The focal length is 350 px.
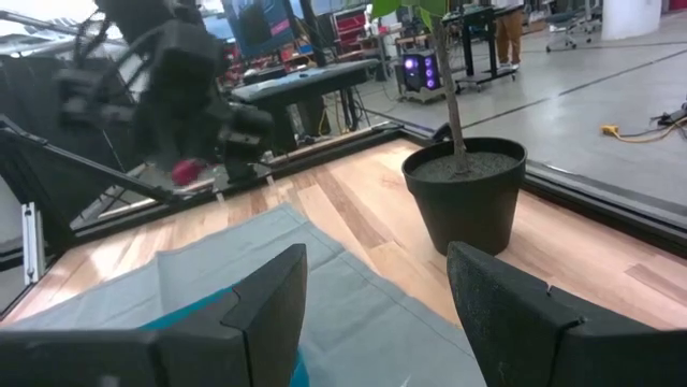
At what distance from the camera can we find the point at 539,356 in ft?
0.210

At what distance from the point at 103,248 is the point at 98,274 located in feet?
0.366

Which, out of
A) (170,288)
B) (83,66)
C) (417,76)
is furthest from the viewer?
(417,76)

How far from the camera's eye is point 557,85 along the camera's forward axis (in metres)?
3.890

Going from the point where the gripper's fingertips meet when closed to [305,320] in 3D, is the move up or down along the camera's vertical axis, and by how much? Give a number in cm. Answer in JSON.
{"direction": "down", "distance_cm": 10.3}

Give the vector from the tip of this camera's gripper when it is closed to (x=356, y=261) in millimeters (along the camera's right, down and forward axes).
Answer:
(4, 58, 295)

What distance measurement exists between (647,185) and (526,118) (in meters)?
1.506

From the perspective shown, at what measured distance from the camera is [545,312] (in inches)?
2.49

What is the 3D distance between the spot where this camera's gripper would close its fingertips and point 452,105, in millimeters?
265

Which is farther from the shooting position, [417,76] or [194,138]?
[417,76]

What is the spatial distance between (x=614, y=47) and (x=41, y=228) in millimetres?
6384

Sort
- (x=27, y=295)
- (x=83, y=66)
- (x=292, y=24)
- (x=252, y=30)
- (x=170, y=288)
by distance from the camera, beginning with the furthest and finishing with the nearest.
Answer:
(x=252, y=30) > (x=292, y=24) > (x=27, y=295) > (x=170, y=288) > (x=83, y=66)

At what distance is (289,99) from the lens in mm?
1127

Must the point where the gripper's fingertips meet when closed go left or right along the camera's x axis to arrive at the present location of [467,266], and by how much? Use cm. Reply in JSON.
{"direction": "right", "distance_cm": 2.2}

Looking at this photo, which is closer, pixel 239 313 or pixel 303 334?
pixel 239 313

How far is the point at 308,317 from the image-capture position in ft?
1.117

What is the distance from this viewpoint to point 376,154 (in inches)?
29.08

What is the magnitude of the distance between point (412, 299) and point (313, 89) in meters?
0.956

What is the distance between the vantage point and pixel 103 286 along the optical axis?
49.9 centimetres

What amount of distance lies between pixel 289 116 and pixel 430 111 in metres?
3.083

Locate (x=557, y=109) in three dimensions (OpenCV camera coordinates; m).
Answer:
(1.984, -0.802, 3.218)

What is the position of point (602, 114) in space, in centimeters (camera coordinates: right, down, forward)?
(211.6, -66.2, 282.7)

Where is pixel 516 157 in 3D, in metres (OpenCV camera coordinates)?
(0.175, -0.038, 0.352)

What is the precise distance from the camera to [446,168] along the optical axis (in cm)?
37.7

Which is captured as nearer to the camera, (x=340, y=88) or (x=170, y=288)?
(x=170, y=288)

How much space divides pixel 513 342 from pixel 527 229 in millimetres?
353

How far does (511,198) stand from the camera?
13.07 inches
